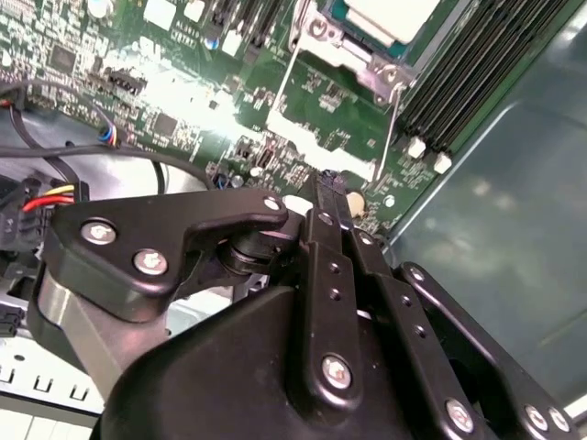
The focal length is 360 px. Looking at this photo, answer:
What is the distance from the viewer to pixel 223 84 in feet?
0.651

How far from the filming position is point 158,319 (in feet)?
0.237

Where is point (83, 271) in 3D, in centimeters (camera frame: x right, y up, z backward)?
(-3.8, -1.0, -6.6)

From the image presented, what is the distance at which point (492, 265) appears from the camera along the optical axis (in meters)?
0.173

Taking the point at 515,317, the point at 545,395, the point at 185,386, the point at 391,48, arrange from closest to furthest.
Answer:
the point at 185,386 < the point at 545,395 < the point at 515,317 < the point at 391,48

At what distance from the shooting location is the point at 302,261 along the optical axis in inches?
3.91

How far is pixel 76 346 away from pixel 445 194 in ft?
0.689

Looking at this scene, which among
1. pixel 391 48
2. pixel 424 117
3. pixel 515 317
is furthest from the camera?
pixel 424 117

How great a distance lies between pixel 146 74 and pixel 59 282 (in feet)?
0.514

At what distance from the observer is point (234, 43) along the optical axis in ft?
0.565

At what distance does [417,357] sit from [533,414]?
32mm

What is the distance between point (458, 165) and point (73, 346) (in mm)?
219

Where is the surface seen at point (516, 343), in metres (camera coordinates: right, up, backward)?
(0.091, -0.051, -0.146)

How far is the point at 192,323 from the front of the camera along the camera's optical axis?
0.583 ft

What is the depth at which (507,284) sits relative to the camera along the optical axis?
161 millimetres

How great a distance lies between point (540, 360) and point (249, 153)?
173mm

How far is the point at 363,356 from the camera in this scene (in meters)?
0.081

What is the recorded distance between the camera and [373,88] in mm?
190

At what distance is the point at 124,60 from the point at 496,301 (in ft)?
0.717

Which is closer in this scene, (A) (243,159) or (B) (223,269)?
(B) (223,269)

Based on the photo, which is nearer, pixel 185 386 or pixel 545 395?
pixel 185 386

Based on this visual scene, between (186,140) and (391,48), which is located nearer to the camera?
(391,48)

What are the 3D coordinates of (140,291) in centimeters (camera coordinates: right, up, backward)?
(-2.8, -1.3, -6.5)
